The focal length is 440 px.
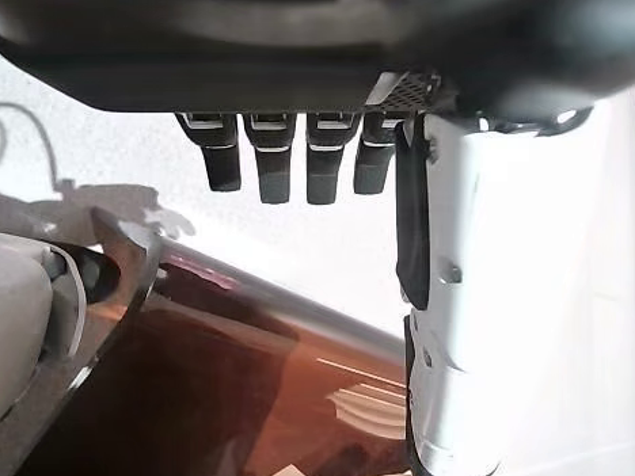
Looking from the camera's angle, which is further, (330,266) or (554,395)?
(554,395)

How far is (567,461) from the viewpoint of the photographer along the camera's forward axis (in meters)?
1.157

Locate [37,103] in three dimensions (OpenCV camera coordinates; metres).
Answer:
(-0.309, -0.148, 0.468)

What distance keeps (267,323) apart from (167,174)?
39.2 centimetres

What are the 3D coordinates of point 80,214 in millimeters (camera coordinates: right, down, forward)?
(-272, -27, 493)

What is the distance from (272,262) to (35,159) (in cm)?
32.6

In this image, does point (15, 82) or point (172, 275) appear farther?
point (15, 82)

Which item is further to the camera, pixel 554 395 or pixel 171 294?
pixel 554 395

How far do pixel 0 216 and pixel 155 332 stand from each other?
1.195 feet

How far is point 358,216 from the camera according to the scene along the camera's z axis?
2.465ft

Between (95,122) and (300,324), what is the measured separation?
0.407 m

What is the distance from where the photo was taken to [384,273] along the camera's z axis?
30.86 inches

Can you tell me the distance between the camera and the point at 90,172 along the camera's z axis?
0.500 meters

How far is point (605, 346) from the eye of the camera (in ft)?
4.358

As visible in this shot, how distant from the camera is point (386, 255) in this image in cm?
78.7

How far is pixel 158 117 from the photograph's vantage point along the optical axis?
1.805ft

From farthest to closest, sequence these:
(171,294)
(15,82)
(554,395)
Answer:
1. (554,395)
2. (15,82)
3. (171,294)

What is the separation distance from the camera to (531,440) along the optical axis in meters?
1.069

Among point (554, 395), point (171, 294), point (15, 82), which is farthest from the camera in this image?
point (554, 395)

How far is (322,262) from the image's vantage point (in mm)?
703

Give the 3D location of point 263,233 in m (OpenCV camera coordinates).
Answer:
(-0.080, -0.007, 0.642)

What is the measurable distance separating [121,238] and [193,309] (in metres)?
0.370

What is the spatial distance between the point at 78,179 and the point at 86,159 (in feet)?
0.085
